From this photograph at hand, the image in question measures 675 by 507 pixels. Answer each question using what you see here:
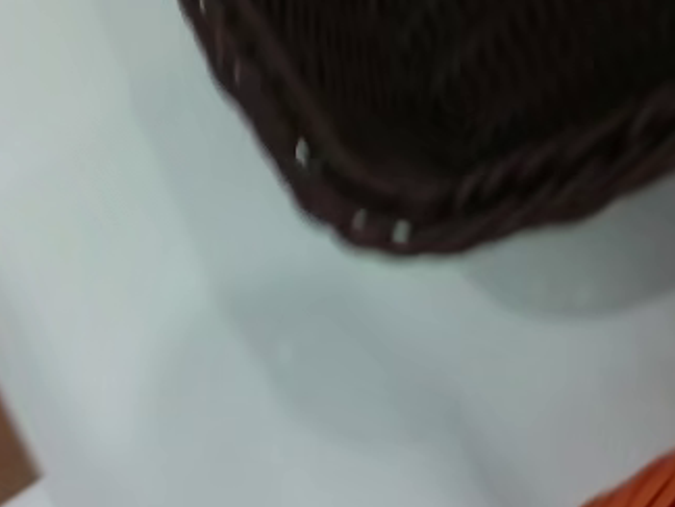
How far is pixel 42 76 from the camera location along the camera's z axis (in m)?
0.39

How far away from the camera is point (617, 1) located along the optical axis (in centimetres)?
36.6

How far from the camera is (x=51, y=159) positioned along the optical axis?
1.241ft

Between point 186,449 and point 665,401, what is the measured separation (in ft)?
0.42

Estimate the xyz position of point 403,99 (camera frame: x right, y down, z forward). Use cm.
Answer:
(1.9, -4.4, 36.0)

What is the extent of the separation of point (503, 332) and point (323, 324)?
0.05 meters

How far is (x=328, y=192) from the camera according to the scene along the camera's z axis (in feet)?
0.88

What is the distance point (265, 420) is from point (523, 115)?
0.11 meters

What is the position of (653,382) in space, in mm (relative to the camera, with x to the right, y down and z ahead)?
(80, 33, 320)

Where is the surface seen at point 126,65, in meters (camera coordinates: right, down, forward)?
(-0.064, -0.057, 0.381)

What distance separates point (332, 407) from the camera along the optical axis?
0.34 meters

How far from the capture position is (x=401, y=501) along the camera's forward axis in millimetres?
329

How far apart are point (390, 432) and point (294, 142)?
9.6cm

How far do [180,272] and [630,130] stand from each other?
14.9 centimetres

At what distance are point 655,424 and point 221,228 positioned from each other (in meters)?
0.13

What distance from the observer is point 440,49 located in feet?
1.22

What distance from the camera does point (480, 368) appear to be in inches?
13.11

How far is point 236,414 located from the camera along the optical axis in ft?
1.13
